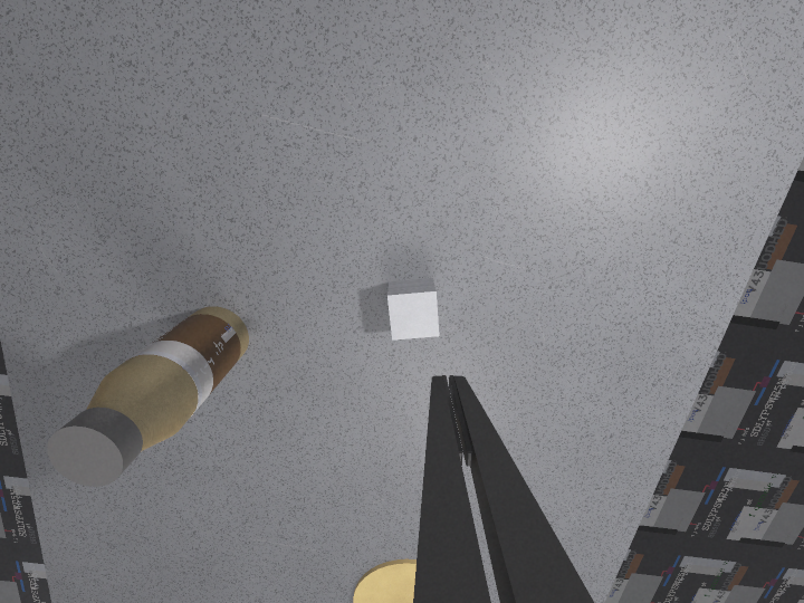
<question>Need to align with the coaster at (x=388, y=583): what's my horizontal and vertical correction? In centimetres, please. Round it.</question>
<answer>Left by 3 cm, down by 28 cm</answer>
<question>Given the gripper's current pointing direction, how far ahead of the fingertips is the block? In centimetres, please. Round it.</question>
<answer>11 cm</answer>
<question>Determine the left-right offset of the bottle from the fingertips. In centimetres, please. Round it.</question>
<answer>Left by 13 cm</answer>
